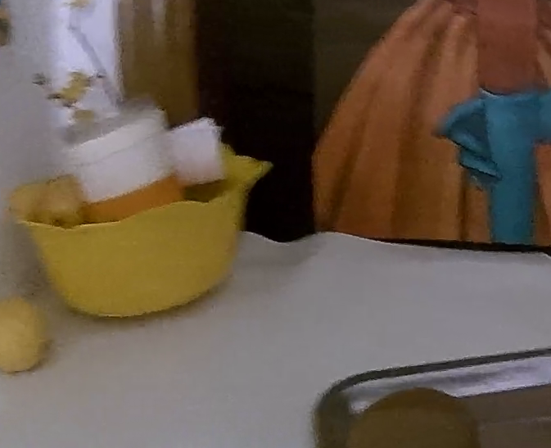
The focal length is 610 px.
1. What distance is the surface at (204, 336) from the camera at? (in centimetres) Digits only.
44.6
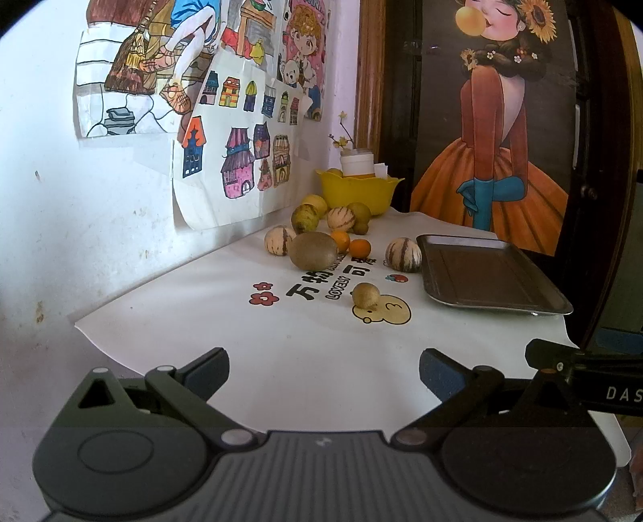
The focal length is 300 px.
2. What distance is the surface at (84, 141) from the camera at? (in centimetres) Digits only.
18.6
